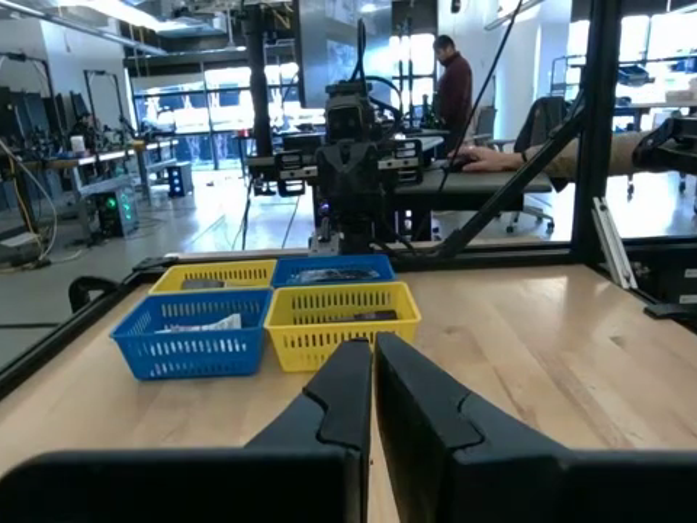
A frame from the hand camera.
Find the distance between the surface at (79, 333) and the camera.
It's roughly 58.8 cm from the lens.

Relative to the camera, is the surface at (514, 198) nearer than the surface at (654, 54)?
Yes

Distance of the surface at (336, 22) from the lens?
115.4 cm or so.

Distance from the surface at (251, 34) to the surface at (336, 22)?
~22.1 cm

Need to know the nearer one: the surface at (54, 314) or the surface at (174, 161).
The surface at (54, 314) is nearer the lens.

Distance of the surface at (251, 34) from the lens?
119.6 cm or so.

